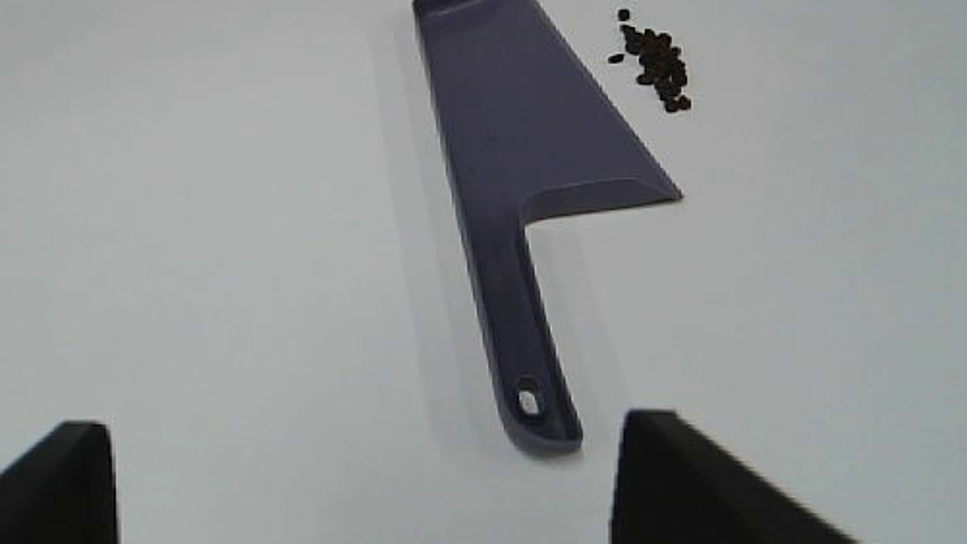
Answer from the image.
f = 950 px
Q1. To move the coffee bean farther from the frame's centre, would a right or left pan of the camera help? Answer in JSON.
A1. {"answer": "left"}

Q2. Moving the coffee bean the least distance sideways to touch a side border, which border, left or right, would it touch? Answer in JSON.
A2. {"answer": "right"}

